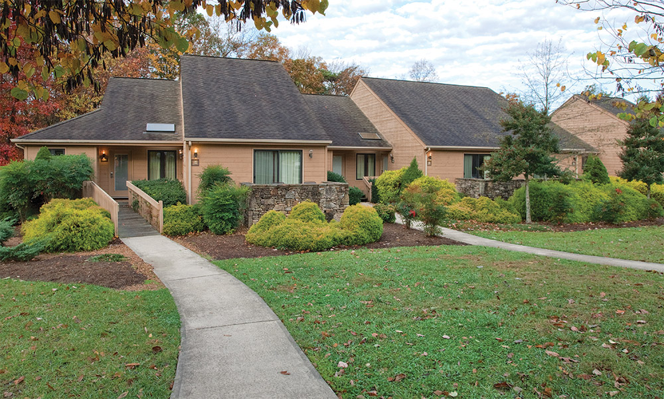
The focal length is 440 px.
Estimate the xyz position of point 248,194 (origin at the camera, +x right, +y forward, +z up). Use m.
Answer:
(-2.71, 14.20, 0.16)

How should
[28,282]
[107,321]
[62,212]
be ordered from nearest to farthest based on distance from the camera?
1. [107,321]
2. [28,282]
3. [62,212]

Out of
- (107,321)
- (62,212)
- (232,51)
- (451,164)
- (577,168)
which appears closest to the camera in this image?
(107,321)

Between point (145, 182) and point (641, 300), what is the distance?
16.6 metres

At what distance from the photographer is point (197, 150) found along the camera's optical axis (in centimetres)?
1633

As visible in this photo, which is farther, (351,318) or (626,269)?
(626,269)

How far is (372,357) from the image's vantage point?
4.46 metres

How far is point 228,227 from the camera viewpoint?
526 inches

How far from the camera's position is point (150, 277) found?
8.05 meters

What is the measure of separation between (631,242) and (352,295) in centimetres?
1074

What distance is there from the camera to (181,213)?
13.5 m

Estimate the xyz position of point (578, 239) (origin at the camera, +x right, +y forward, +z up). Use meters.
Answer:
(7.72, 13.83, -1.24)

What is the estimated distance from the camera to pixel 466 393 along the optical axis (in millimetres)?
3797

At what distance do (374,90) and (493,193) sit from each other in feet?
31.5

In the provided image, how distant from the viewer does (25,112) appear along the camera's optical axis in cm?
2295

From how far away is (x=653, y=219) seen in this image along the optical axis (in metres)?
19.5

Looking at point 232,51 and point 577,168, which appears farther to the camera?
point 232,51

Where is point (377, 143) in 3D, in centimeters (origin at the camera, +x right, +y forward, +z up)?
(242, 2342, 295)

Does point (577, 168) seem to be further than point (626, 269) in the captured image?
Yes

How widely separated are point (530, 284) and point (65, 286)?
7.60 meters

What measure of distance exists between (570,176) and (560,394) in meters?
16.2

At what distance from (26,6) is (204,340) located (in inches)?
149

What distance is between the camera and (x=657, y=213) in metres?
19.5
